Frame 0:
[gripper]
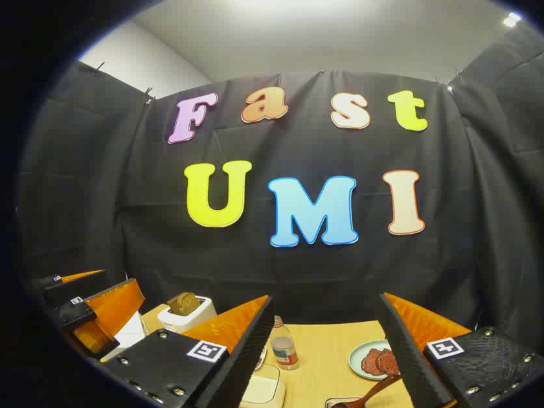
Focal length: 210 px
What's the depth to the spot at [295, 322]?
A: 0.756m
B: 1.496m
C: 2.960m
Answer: A
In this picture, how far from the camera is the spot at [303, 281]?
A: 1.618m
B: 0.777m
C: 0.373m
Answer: B
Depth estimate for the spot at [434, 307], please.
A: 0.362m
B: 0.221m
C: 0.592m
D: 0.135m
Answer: C
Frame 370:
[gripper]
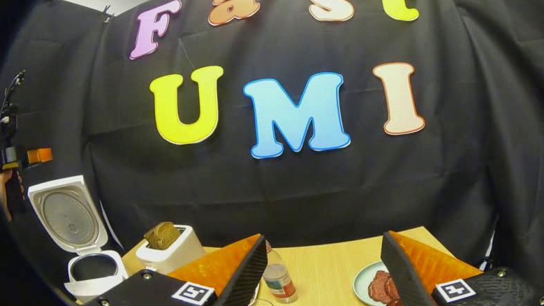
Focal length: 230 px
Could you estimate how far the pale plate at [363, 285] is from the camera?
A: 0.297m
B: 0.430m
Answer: B
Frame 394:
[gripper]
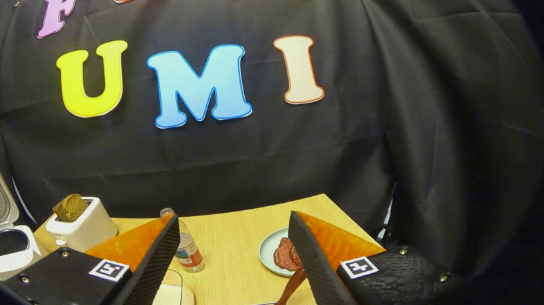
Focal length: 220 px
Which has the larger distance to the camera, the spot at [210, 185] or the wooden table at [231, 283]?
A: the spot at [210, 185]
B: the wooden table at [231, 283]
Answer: A
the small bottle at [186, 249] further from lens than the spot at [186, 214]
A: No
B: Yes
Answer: A
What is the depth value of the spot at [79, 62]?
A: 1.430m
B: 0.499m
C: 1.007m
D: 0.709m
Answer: B
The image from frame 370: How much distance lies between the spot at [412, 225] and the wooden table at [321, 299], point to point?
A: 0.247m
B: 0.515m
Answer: B
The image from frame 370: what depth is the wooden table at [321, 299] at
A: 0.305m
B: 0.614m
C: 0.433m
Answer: C
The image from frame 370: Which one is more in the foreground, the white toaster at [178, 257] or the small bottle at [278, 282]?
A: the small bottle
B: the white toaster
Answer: A
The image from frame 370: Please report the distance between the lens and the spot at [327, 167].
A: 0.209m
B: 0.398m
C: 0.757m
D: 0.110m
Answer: C
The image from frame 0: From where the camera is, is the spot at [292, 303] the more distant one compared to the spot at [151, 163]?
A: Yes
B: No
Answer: B
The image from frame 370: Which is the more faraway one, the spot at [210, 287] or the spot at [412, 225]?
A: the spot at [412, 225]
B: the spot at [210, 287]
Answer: A
